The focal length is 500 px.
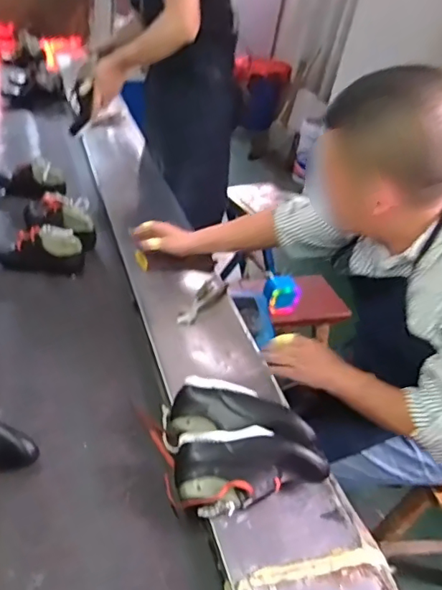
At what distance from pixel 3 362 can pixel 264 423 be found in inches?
22.39

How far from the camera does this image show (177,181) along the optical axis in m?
1.706

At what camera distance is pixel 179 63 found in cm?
155.9

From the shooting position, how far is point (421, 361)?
2.940 feet

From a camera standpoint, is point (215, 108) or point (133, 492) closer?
point (133, 492)

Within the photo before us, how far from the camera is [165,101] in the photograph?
1606mm

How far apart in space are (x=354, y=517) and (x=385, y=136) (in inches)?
22.39

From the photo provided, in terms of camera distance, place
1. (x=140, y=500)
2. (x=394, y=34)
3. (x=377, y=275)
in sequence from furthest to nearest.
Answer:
(x=394, y=34) → (x=377, y=275) → (x=140, y=500)

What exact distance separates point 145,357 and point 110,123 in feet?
4.117

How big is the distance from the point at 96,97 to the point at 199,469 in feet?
4.017

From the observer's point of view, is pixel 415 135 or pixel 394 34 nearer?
pixel 415 135

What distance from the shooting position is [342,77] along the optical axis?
2662 mm

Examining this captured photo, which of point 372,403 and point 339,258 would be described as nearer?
point 372,403

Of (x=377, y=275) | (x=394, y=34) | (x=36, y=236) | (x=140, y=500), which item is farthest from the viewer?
(x=394, y=34)

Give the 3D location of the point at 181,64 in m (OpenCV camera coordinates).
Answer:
(-0.127, -0.640, 1.559)

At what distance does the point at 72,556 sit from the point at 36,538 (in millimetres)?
65

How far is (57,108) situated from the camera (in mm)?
2264

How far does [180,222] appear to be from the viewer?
62.15 inches

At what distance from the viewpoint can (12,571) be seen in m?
0.657

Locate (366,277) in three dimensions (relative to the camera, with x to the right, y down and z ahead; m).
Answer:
(0.267, -0.023, 1.021)

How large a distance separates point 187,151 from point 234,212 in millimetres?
479

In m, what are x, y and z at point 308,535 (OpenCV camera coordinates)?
(0.136, 0.377, 0.764)

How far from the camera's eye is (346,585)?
703mm
